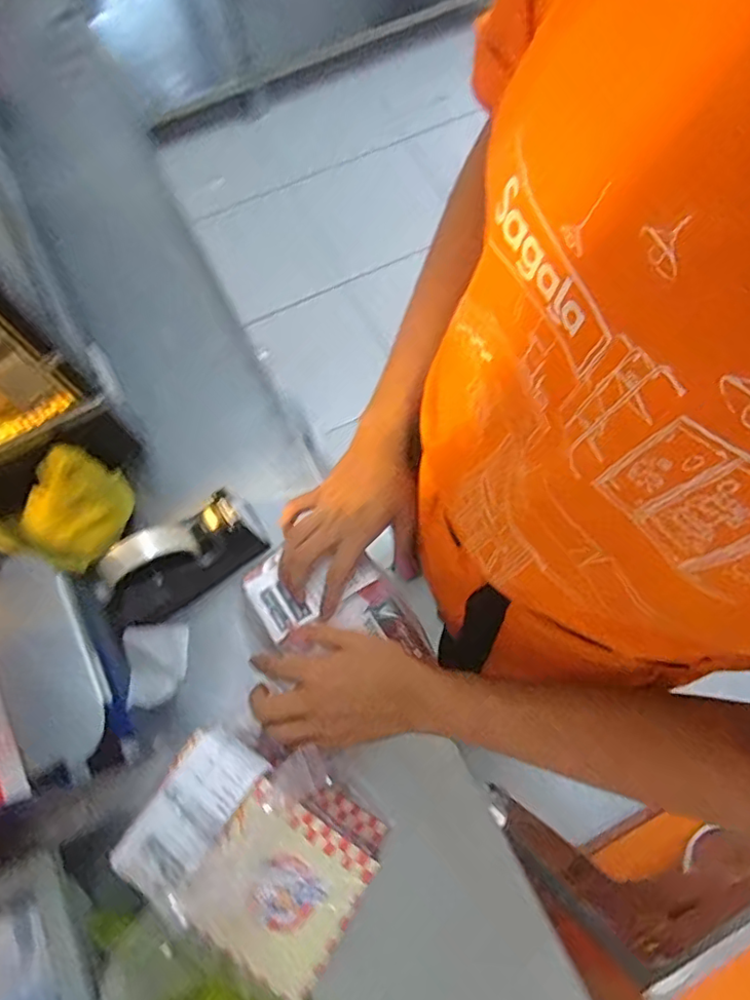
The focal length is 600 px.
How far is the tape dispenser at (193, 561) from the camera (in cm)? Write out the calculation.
Opposite edges: (104, 608), (252, 513)
Physical span ≈ 17.2 cm
Apparent span = √((252 − 104)² + (608 − 513)²) = 176 px
Distance from the camera = focal length × physical span / apparent span = 600 × 17.2 / 176 = 58.6 cm
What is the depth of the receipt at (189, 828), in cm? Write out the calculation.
Opposite edges: (240, 739), (132, 886)
Physical span ≈ 14.0 cm
Apparent span = √((240 − 132)² + (886 − 739)²) = 182 px
Distance from the camera = focal length × physical span / apparent span = 600 × 14.0 / 182 = 46.2 cm
